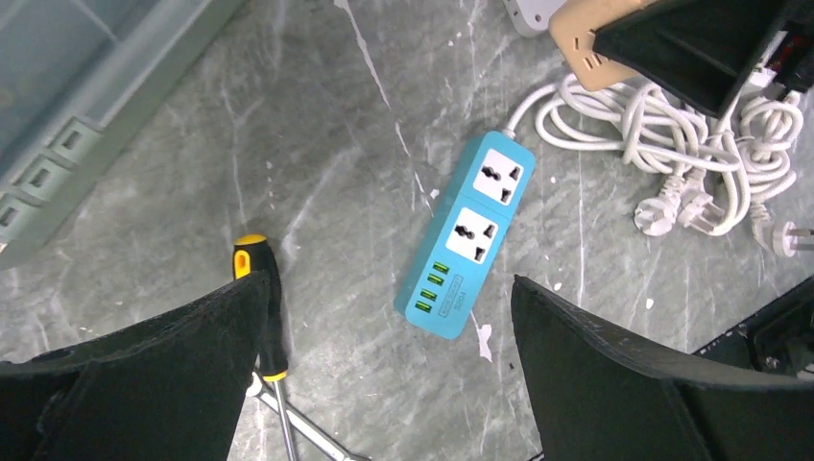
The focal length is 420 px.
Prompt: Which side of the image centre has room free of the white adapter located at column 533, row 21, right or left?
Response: left

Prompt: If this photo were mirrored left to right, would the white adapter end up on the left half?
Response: yes

